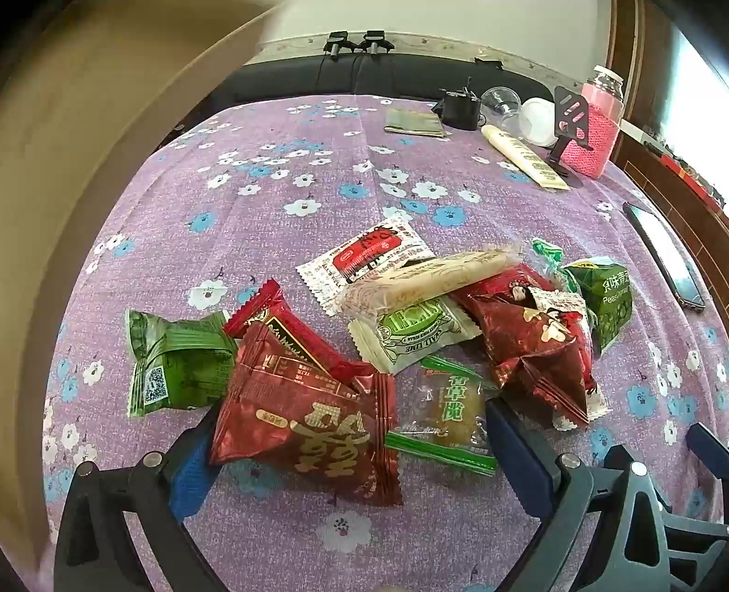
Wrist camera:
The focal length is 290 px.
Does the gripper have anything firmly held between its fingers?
No, its fingers are open around the snacks and nothing looks firmly held.
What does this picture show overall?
A robot gripper reaches over a cloth-covered table with a pile of small wrapped snacks in front of it and assorted household items further back.
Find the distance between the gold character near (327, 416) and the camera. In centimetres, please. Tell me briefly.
7.6 cm, roughly.
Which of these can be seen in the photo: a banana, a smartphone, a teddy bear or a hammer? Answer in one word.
Smartphone
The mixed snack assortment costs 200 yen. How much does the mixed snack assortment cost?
200 yen
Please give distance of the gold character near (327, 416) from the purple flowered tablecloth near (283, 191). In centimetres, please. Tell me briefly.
roughly 19.5 cm
